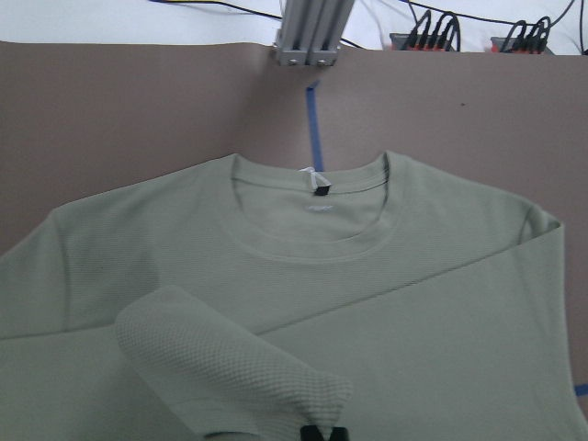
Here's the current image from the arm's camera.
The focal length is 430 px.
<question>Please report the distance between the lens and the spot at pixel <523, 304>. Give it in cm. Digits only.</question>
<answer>42.1</answer>
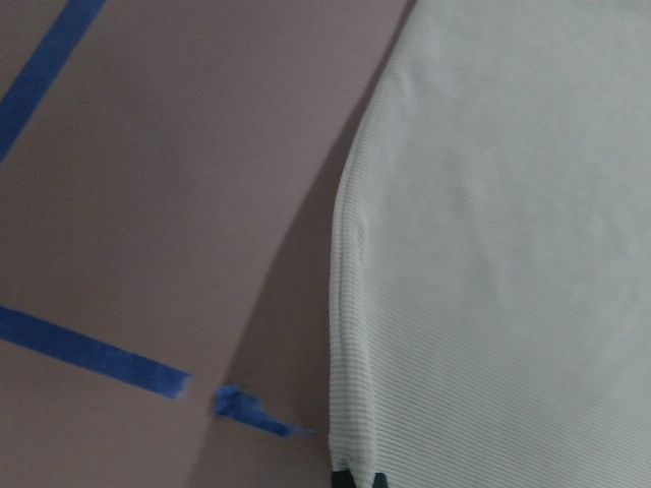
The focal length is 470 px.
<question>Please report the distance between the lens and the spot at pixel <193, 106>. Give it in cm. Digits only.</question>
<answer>18.6</answer>
